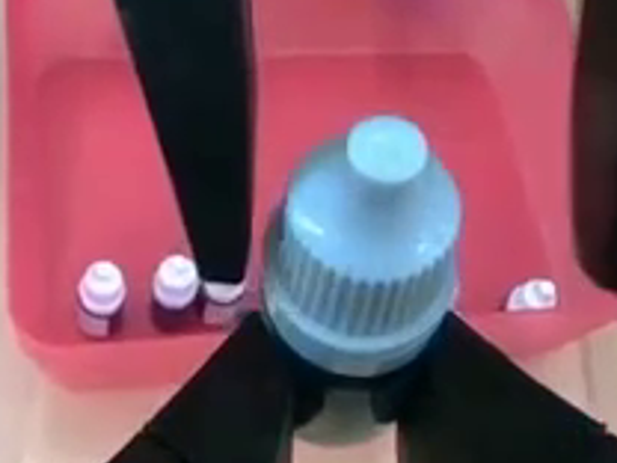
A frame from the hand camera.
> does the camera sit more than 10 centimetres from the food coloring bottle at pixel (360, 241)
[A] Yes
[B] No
B
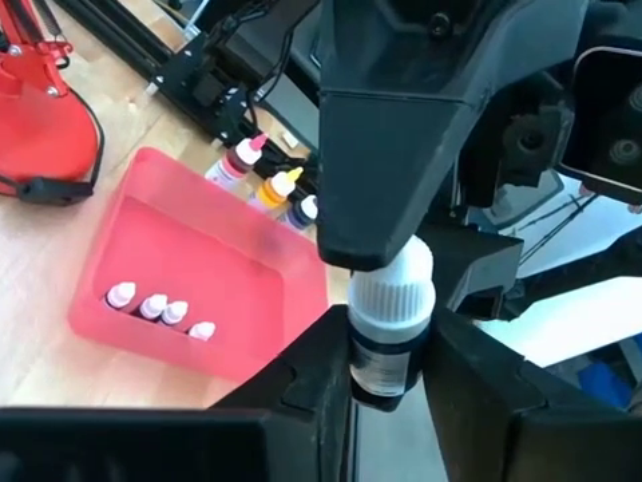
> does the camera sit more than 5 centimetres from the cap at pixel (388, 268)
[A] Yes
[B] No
A
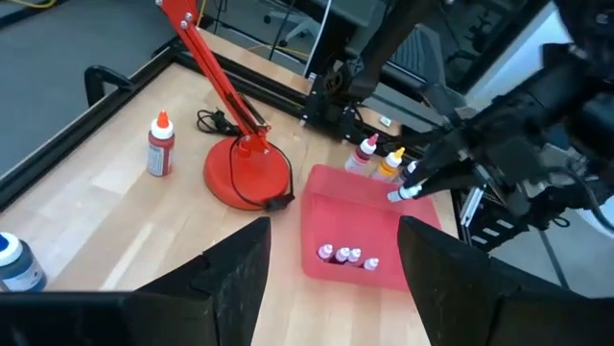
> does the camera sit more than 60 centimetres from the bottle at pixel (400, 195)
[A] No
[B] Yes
A
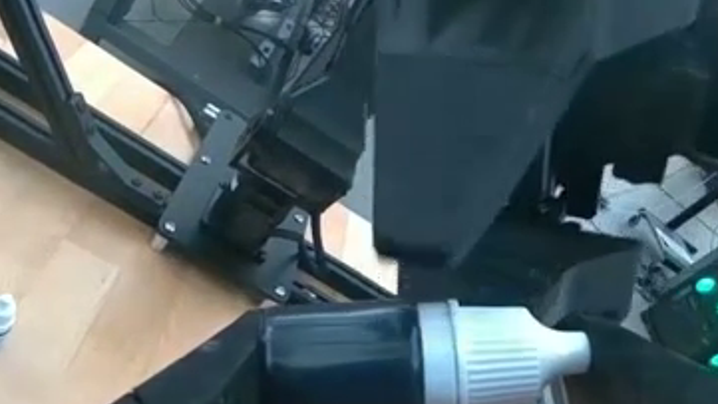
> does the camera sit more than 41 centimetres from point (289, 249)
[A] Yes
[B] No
A
